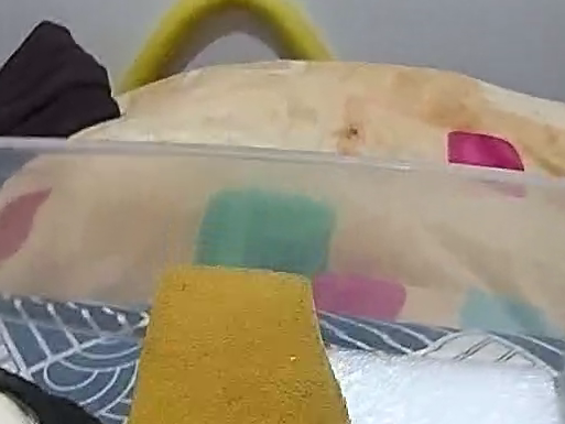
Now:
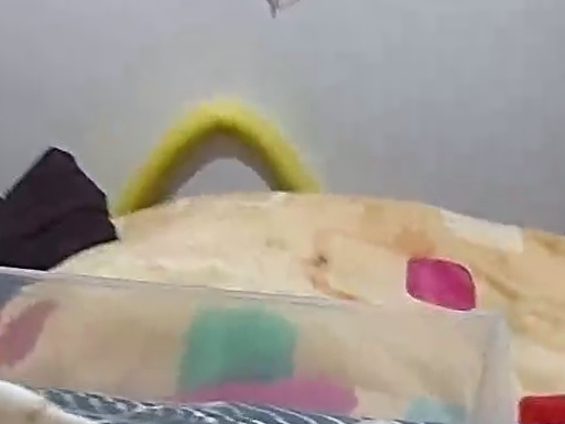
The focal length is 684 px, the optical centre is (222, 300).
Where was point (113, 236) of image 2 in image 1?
[117, 112]
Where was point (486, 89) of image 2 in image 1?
out of view
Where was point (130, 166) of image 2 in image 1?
[134, 43]
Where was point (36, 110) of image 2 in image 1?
out of view
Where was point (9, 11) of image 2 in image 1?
out of view
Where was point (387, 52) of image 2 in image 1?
out of view
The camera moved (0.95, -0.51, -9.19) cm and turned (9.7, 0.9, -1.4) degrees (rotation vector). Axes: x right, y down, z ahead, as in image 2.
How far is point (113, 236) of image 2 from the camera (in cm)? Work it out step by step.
In image 1: (117, 112)
Lens distortion: too large to triangulate
Depth by eye ≈ 90.6 cm
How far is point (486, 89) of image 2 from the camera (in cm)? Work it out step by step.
In image 1: out of view, so can't triangulate
Depth by eye ≈ 142.4 cm
